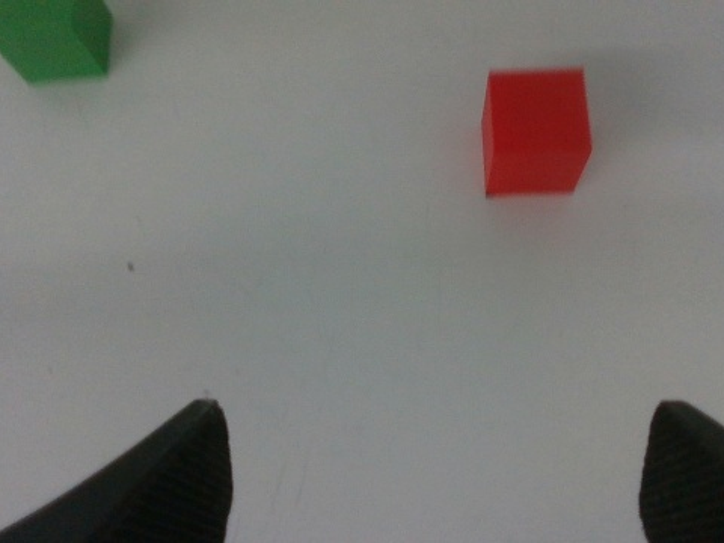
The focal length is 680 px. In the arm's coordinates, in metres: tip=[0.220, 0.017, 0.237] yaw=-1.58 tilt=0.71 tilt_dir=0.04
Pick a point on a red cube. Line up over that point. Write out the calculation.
Red cube: pixel (537, 142)
Where the gripper would land: (434, 500)
Offset right in the image ≈ 0.055 m
Offset up in the image ≈ 0.172 m
Image right, in the arm's axes = (cos(yaw), sin(yaw)) = (cos(-1.58), sin(-1.58)) = (-0.009, -1.000)
Image up, in the arm's axes = (-sin(yaw), cos(yaw)) = (1.000, -0.009)
Move = offset right × image right + offset up × image up = 0.055 × (-0.009, -1.000) + 0.172 × (1.000, -0.009) = (0.172, -0.057) m
New position = tip + move = (0.220, 0.017) + (0.172, -0.057) = (0.392, -0.040) m
Length of the move = √(0.172² + (-0.057)²) = 0.181 m
Lined up to begin with (within 0.02 m)? 0.181 ≥ 0.02, so no
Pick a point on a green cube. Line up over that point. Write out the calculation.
Green cube: pixel (47, 35)
Where the gripper would land: (434, 500)
Offset right in the image ≈ -0.217 m
Offset up in the image ≈ 0.251 m
Image right, in the arm's axes = (cos(yaw), sin(yaw)) = (cos(-1.58), sin(-1.58)) = (-0.009, -1.000)
Image up, in the arm's axes = (-sin(yaw), cos(yaw)) = (1.000, -0.009)
Move = offset right × image right + offset up × image up = -0.217 × (-0.009, -1.000) + 0.251 × (1.000, -0.009) = (0.253, 0.215) m
New position = tip + move = (0.220, 0.017) + (0.253, 0.215) = (0.473, 0.232) m
Length of the move = √(0.253² + 0.215²) = 0.332 m
Lined up to begin with (within 0.02 m)? 0.332 ≥ 0.02, so no
